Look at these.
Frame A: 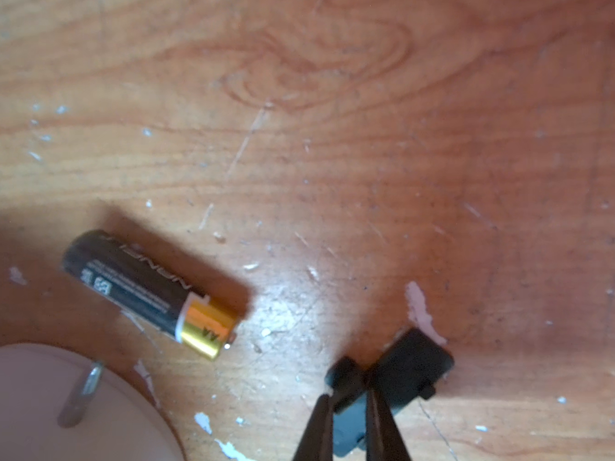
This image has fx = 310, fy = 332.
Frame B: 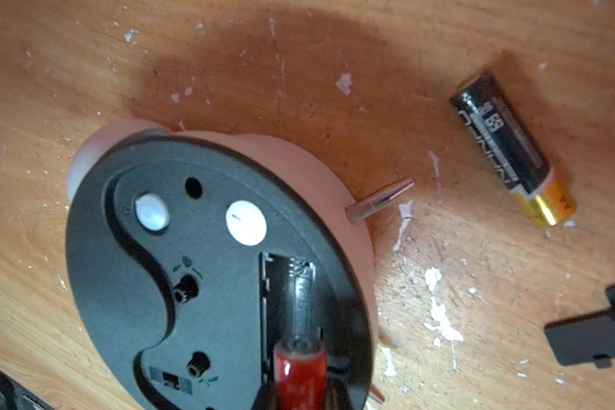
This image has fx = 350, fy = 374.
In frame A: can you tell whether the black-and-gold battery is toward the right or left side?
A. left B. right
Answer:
A.
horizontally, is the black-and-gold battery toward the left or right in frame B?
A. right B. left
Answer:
A.
